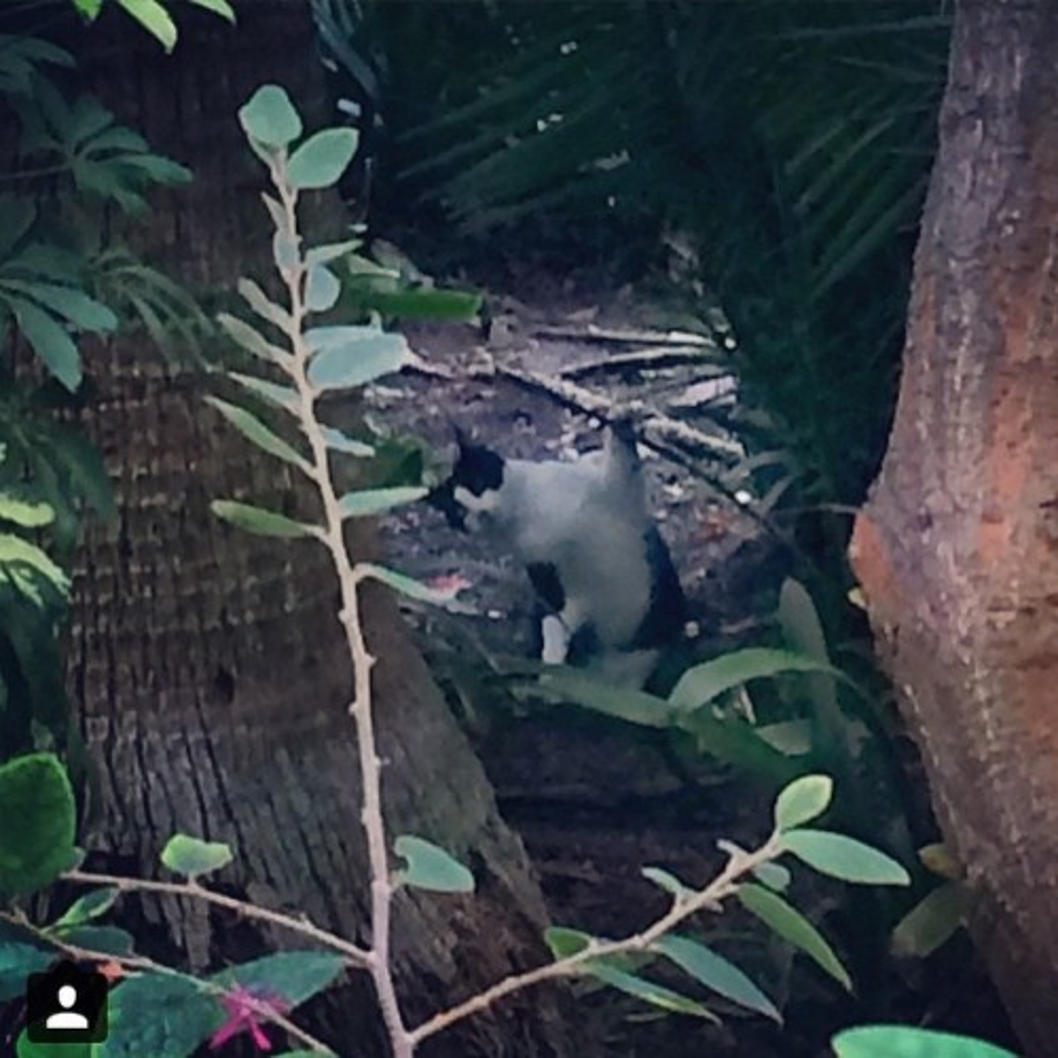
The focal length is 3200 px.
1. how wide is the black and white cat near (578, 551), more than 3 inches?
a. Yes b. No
a.
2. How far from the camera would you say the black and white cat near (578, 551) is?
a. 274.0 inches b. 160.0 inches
b.
